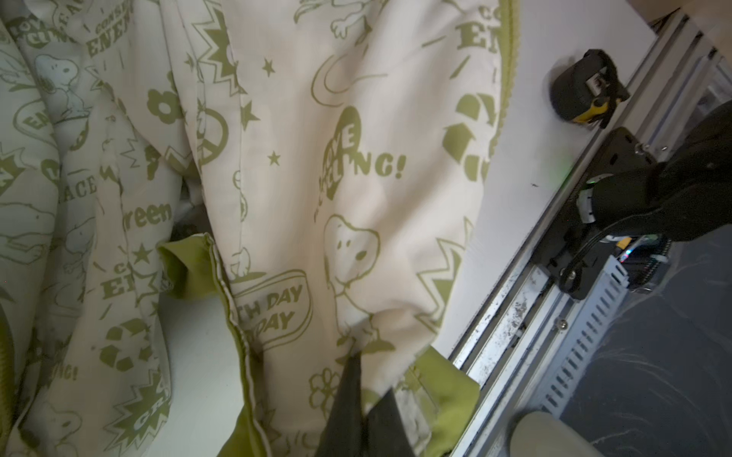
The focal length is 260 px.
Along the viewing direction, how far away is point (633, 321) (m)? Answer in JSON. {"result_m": 0.290}
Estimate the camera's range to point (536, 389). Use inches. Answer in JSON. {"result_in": 10.3}
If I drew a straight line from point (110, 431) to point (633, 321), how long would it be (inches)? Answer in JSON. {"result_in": 19.0}
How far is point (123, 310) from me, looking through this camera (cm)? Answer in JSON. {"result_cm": 17.0}
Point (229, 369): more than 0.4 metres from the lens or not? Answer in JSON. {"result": false}
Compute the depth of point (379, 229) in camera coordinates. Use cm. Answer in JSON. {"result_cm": 7.8}
